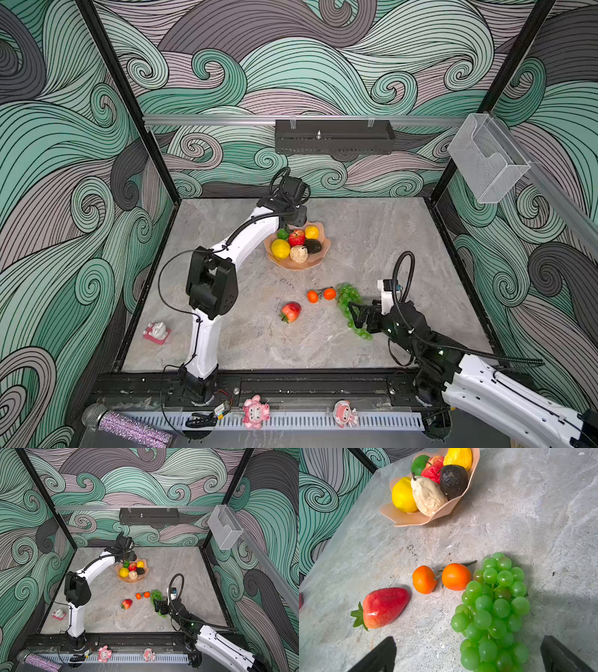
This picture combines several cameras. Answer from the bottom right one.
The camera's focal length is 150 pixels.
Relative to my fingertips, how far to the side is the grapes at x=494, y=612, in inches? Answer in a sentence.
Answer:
I need to move sideways to line up with the grapes at x=494, y=612, and the move is 1.1 inches right.
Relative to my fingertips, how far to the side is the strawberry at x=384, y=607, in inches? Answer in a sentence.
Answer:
I need to move sideways to line up with the strawberry at x=384, y=607, and the move is 5.1 inches left.
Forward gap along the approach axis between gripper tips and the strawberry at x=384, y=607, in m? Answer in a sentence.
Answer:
To be level with the strawberry at x=384, y=607, the gripper must still advance 0.121 metres.
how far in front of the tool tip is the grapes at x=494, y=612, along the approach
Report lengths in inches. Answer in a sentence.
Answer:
Along where the gripper points, the separation between its tips and the grapes at x=494, y=612 is 2.1 inches.
